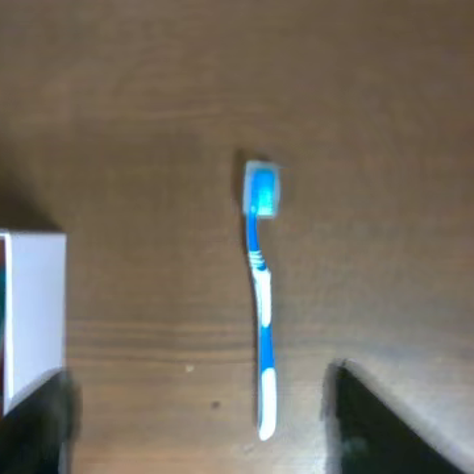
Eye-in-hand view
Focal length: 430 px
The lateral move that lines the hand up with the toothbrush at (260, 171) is 51 millimeters right.
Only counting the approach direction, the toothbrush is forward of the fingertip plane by 217 millimeters.
